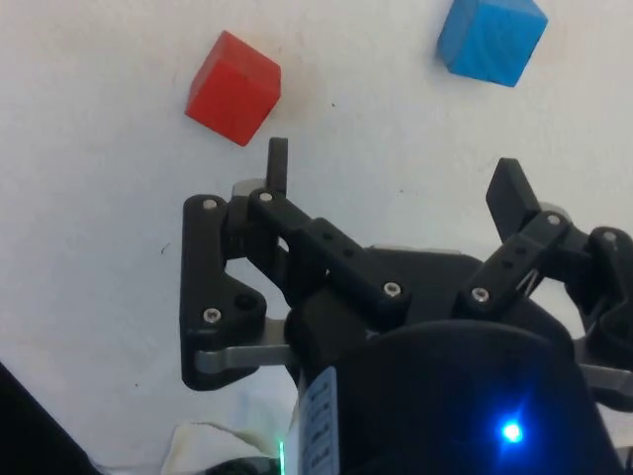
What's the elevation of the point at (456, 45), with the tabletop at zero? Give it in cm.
~4.1 cm.
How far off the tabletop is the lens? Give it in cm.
~42.9 cm.
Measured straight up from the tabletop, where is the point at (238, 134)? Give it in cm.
~4.9 cm.
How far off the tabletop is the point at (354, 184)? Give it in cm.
~0.0 cm.
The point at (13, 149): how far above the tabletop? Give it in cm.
~0.0 cm.
